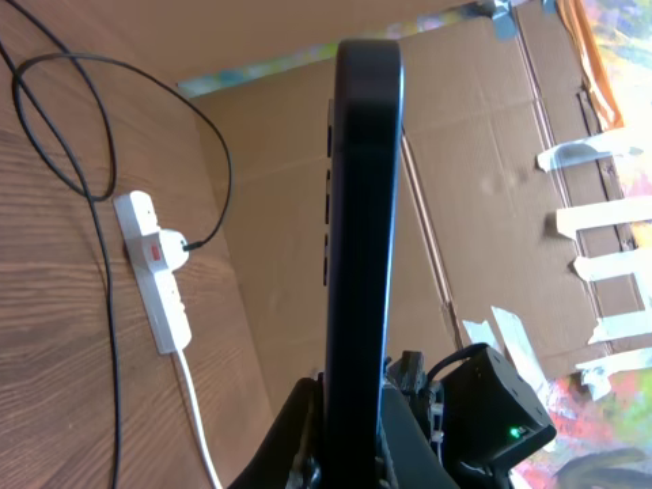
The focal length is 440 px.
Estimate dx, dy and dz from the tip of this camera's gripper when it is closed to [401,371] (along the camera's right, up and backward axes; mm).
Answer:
(36, -27, -116)

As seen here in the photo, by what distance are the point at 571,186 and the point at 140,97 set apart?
871mm

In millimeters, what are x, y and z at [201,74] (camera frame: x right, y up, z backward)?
(-260, 357, -924)

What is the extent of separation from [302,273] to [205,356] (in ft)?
1.11

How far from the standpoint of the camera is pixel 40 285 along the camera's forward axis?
1.233ft

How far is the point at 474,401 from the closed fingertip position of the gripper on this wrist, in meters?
0.20

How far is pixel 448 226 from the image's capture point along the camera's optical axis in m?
0.96

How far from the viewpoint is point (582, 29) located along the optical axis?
943 millimetres

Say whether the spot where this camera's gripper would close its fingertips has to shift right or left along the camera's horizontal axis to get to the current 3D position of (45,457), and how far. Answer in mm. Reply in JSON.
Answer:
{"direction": "left", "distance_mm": 212}

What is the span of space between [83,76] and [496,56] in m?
0.81

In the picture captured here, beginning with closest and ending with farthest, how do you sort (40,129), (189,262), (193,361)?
(40,129) → (193,361) → (189,262)

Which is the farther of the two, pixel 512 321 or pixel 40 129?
pixel 512 321

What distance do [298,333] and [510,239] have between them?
507 mm

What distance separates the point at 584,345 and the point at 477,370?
0.84 metres

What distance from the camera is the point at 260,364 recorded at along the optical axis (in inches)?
38.20

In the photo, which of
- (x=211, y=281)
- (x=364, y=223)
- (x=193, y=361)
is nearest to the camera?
(x=364, y=223)

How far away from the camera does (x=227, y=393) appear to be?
0.73 m

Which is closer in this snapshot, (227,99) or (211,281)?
(211,281)

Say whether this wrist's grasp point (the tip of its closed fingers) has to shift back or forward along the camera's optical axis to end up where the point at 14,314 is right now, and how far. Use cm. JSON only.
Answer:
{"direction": "forward", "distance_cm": 24.5}

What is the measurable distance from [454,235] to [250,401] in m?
0.54

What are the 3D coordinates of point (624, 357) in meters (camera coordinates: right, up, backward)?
(0.651, -0.248, -0.945)

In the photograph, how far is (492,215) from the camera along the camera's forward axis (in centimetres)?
95.4

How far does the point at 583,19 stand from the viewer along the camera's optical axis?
942 mm

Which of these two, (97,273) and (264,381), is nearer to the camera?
(97,273)

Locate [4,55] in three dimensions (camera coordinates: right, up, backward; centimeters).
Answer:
(-29.7, 17.5, -40.8)

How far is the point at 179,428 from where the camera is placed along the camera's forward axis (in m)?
0.55

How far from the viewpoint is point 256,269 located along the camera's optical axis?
3.217ft
